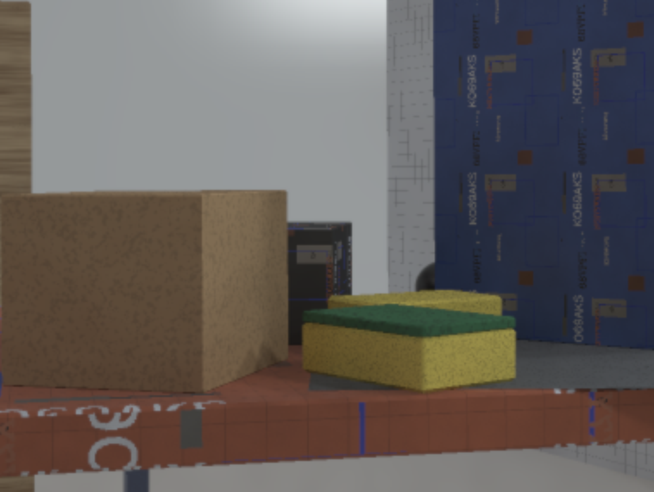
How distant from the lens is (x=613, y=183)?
34.46 inches

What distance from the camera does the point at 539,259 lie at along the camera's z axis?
0.910 meters

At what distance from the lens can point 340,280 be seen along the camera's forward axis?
3.108 ft

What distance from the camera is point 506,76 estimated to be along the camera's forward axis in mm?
918

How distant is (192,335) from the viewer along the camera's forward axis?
0.713m

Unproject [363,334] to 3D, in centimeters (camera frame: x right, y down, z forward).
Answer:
(1.9, 4.6, 74.0)

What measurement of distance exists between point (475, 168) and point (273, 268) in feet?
0.625

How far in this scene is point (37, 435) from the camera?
66.6cm

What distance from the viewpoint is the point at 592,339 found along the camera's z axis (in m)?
0.890

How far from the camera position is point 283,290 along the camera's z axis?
83.0cm

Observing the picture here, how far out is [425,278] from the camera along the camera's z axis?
1.055 m

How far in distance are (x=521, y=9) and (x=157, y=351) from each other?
0.351m

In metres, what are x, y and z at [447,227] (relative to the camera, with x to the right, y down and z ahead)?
(0.081, -0.013, 0.952)

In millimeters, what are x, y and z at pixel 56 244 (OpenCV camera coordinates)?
(-139, -1, 733)
